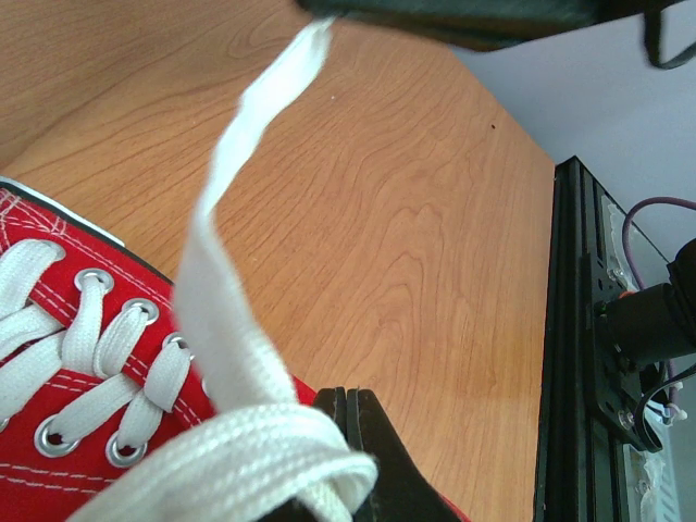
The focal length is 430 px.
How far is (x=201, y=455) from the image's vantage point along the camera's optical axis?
61 millimetres

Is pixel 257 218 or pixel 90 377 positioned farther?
pixel 257 218

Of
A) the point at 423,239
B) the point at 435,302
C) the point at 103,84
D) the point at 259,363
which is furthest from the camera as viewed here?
the point at 423,239

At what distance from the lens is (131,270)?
13.6 centimetres

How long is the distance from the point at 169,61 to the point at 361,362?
0.660ft

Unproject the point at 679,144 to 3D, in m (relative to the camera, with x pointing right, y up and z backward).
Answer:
(0.445, 0.158, -0.558)

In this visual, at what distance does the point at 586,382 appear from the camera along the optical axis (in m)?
0.337

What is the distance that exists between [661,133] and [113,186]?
2.150 feet

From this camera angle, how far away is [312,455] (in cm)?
6.6

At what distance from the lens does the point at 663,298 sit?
34.9cm

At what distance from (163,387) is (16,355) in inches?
1.43

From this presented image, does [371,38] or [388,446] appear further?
[371,38]

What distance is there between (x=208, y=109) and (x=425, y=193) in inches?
6.88

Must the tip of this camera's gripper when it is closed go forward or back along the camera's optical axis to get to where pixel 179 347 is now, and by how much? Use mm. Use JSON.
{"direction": "forward", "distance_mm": 28}

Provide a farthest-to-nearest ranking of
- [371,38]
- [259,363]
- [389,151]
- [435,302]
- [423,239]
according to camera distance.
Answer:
[371,38], [389,151], [423,239], [435,302], [259,363]

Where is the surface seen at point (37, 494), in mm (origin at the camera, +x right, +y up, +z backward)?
(-66, -50, -91)

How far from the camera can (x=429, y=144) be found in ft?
1.237

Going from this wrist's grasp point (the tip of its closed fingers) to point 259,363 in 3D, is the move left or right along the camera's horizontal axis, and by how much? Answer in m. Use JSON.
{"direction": "left", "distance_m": 0.019}

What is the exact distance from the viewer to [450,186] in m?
0.366

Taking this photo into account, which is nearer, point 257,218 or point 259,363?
point 259,363

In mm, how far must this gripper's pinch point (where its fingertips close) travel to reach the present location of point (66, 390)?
72

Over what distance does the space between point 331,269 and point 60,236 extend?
139mm

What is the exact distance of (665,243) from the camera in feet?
2.109

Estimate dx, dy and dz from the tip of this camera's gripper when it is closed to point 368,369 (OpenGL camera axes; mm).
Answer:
(12, -22, -131)

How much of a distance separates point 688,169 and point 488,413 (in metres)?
0.536

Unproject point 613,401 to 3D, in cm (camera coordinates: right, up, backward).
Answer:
(21.6, -11.1, -33.7)

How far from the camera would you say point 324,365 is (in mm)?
211
